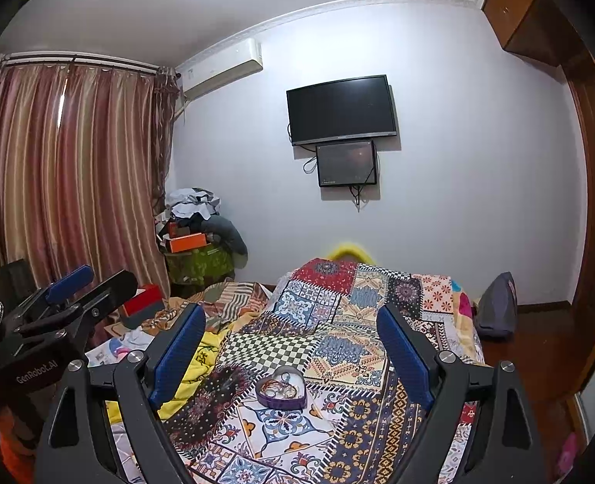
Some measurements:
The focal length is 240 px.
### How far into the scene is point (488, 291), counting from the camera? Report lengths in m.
~1.23 meters.

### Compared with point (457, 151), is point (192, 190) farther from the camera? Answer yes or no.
Yes.

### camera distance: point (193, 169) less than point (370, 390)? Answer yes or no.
No.

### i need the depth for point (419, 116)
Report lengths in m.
~1.27 meters.

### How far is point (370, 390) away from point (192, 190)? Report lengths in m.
~1.94 meters.

